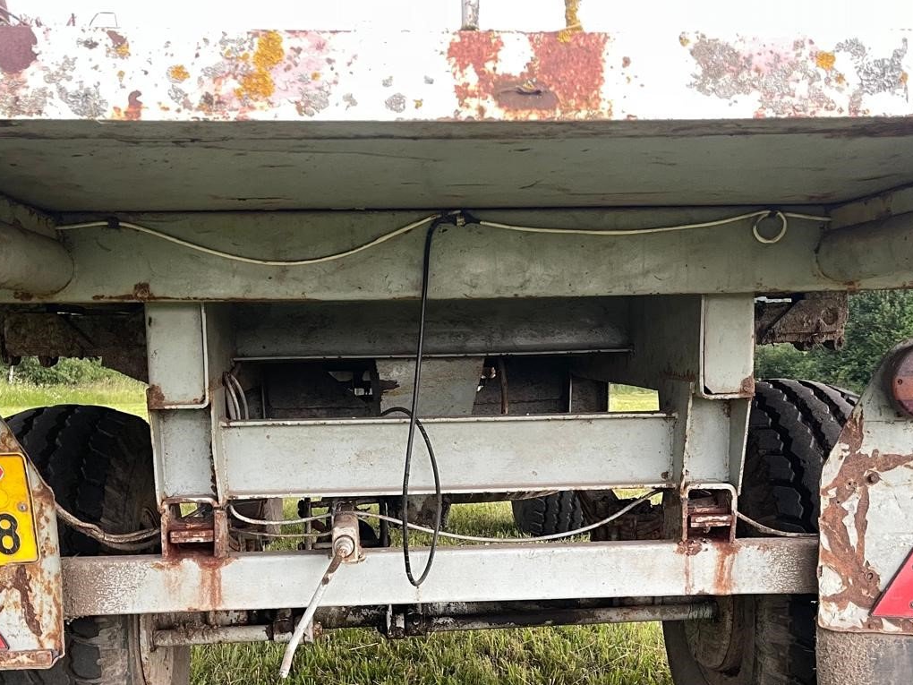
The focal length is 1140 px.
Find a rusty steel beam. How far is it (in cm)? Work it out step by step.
Position in the image: (447, 577)
Edges: (63, 588), (814, 565)
Apparent size = √((814 − 63)² + (588 − 565)²) = 751 px
Physical size ≈ 127.3 cm
Depth = focal length × physical size / apparent size = 1140 × 127.3 / 751 = 193.2 cm
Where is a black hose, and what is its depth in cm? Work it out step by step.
Position in the image: (414, 419)
Edges: (412, 583), (437, 218)
Apparent size = √((437 − 412)² + (583 − 218)²) = 366 px
Physical size ≈ 64.6 cm
Depth = focal length × physical size / apparent size = 1140 × 64.6 / 366 = 201.2 cm
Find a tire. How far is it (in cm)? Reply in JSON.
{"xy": [102, 672], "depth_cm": 204.0}
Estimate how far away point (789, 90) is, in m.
1.34
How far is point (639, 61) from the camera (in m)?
1.32
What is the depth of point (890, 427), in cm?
187.0
